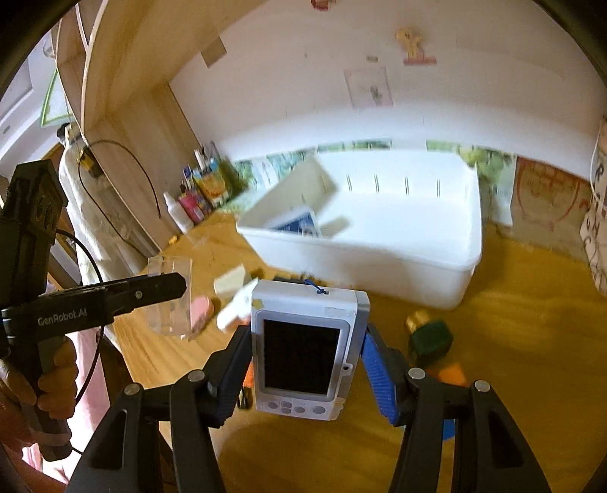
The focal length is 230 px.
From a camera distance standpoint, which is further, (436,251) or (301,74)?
(301,74)

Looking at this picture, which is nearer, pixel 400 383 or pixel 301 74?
pixel 400 383

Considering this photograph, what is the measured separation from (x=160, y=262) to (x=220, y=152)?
567 millimetres

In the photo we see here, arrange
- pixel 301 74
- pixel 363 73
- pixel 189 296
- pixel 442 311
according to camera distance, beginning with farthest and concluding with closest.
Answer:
pixel 301 74
pixel 363 73
pixel 442 311
pixel 189 296

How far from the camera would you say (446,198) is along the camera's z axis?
1.114ft

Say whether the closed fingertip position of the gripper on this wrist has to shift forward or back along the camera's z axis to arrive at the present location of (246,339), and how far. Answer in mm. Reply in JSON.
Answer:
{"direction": "back", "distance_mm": 26}

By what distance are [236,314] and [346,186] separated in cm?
32.4

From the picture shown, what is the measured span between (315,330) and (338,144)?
394 mm

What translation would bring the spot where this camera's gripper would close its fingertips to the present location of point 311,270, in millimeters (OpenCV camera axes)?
(4, -33, 175)

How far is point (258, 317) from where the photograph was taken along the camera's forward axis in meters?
0.109

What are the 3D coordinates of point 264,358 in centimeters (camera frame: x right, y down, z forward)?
(-2.2, 4.6, 11.3)

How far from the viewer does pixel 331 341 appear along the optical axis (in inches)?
4.27

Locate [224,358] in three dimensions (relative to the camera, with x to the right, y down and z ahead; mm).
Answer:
(-34, 37, 86)

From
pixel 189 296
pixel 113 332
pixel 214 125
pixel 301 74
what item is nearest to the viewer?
pixel 189 296

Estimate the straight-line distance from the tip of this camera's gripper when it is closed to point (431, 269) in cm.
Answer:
12.5

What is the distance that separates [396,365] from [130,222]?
29.17 inches

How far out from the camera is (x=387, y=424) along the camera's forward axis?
0.169 metres

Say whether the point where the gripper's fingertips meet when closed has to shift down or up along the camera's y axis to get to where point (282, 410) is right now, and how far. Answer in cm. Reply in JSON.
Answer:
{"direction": "down", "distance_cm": 4.9}

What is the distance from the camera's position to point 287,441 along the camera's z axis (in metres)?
0.184

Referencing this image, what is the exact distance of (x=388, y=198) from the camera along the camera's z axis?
0.392 metres

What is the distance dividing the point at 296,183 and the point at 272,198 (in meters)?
0.067

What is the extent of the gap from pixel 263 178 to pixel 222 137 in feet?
0.559

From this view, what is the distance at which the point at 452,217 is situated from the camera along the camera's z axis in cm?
30.9

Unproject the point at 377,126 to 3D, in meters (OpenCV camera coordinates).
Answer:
(0.117, -0.237, 0.329)

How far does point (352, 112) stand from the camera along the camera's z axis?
33.2cm

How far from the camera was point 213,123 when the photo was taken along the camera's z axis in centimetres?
51.1
